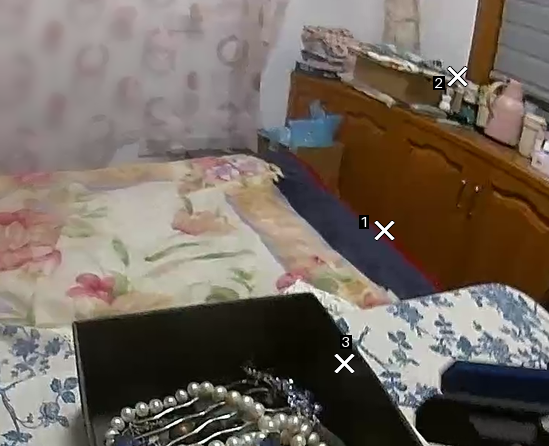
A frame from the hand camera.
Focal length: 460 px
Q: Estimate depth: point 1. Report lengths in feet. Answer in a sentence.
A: Point 1 sits about 5.9 feet away.
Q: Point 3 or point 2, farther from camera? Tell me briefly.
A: Point 2, I'd say.
